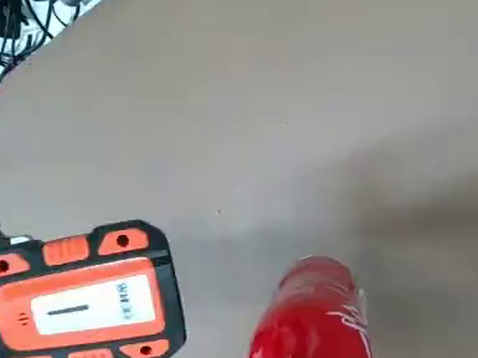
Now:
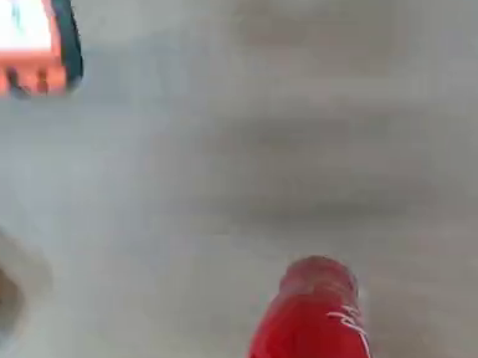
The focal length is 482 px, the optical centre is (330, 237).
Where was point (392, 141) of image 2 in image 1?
out of view
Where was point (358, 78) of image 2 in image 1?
out of view
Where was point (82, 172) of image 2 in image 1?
[200, 352]
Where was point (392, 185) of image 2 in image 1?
out of view
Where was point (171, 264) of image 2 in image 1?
out of view
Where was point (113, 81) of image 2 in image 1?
[231, 268]
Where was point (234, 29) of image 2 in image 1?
[346, 220]
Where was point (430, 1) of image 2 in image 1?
out of view
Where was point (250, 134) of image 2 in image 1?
hidden
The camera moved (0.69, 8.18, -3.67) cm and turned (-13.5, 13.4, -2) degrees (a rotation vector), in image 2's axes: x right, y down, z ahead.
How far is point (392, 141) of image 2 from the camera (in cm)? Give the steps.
Match in image 1: out of view, so can't triangulate
Estimated depth ≈ 45.9 cm
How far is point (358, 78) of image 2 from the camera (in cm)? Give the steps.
Match in image 1: out of view, so can't triangulate
Estimated depth ≈ 44.9 cm
